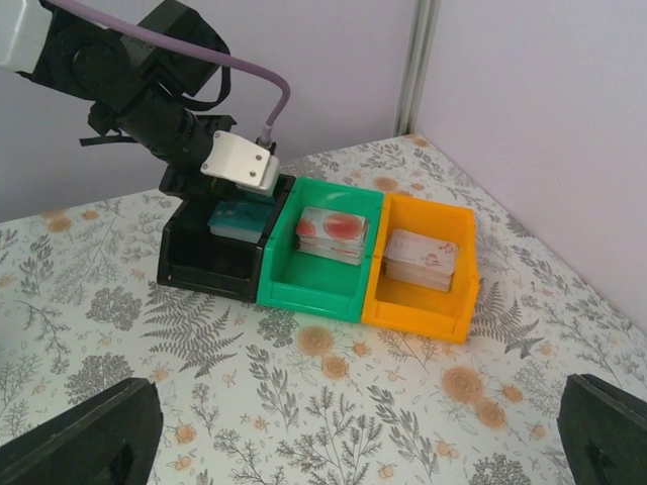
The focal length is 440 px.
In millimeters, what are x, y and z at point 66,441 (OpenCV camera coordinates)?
(-40, 31, 71)

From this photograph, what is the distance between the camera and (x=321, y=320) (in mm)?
524

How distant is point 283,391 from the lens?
458 mm

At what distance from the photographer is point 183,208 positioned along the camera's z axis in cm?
53.7

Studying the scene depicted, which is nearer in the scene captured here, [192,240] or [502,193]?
[192,240]

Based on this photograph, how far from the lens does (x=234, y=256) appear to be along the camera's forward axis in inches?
23.19

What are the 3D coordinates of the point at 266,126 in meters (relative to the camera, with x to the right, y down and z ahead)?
(-0.057, -0.117, 0.446)

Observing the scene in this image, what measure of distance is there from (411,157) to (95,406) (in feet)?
2.49

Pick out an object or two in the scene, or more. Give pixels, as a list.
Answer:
- green tray [312,282]
- orange tray [430,304]
- black tray [207,268]

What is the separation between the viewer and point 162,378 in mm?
464

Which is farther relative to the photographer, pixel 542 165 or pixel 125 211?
pixel 125 211

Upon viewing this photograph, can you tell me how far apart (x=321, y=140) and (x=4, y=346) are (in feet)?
1.86

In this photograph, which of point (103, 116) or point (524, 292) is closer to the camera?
point (103, 116)

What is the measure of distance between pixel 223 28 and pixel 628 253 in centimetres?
62.1

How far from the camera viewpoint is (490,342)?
50.9 centimetres

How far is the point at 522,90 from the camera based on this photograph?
602 mm

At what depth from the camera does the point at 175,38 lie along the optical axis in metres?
0.37

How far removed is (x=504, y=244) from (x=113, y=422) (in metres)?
0.63
